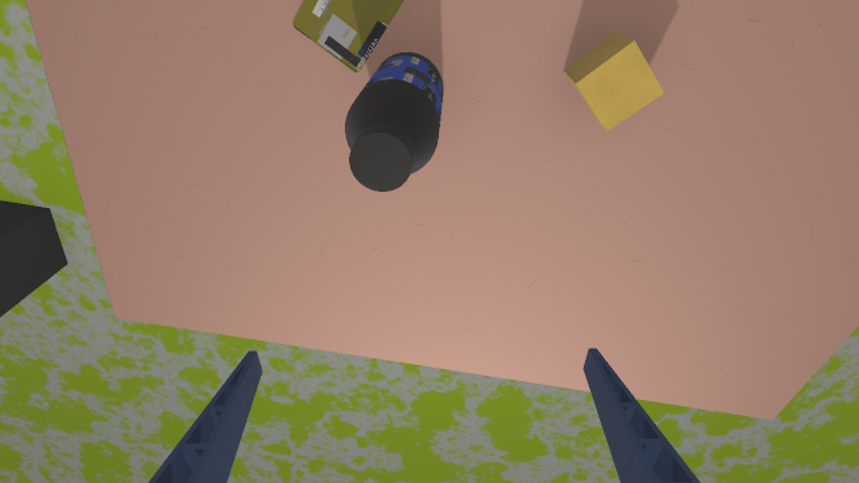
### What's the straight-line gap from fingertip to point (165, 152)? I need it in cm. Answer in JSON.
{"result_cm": 32.7}

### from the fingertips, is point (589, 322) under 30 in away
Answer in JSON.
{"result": true}

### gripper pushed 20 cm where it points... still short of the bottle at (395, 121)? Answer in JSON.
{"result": false}

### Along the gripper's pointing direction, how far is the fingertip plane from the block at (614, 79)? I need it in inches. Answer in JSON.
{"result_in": 7.4}

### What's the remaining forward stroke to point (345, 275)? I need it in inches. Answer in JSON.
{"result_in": 9.4}

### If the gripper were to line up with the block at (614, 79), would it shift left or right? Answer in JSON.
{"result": "right"}

